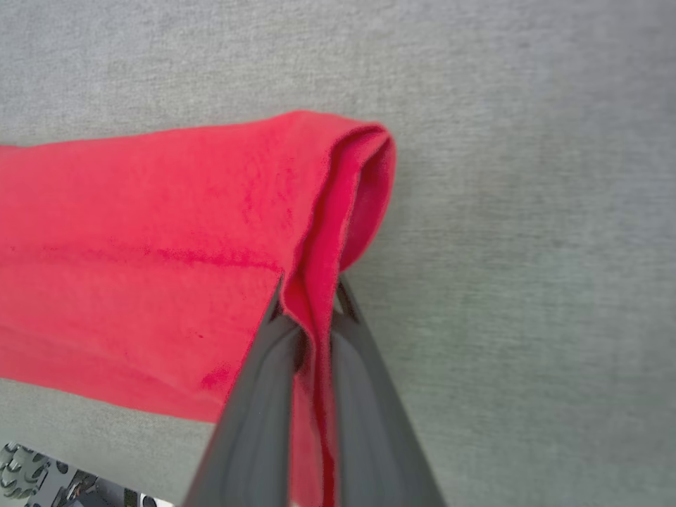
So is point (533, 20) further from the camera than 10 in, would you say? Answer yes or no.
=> no
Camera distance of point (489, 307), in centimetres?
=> 13.2 cm
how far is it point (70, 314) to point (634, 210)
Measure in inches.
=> 9.7 in
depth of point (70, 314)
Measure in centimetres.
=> 16.6 cm
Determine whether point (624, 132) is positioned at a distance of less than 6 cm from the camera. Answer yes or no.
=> no
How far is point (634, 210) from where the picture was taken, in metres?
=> 0.121 m
